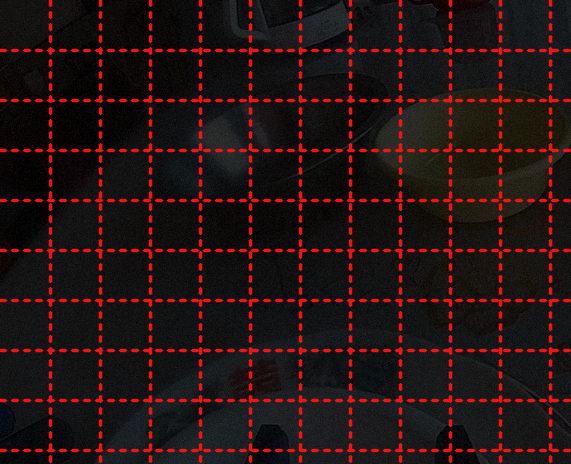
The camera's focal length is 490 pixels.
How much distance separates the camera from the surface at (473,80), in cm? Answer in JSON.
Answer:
{"result_cm": 41.2}
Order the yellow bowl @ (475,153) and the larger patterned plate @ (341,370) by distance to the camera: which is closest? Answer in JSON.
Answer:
{"result": "larger patterned plate"}
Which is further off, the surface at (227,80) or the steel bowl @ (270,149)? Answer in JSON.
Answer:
{"result": "surface at (227,80)"}
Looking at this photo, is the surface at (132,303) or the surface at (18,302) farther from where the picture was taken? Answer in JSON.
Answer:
{"result": "surface at (18,302)"}
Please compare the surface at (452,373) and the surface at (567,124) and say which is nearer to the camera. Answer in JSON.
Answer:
{"result": "surface at (452,373)"}
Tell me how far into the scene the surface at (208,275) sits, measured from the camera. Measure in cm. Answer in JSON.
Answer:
{"result_cm": 30.9}
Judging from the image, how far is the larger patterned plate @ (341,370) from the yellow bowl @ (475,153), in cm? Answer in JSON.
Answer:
{"result_cm": 19.5}
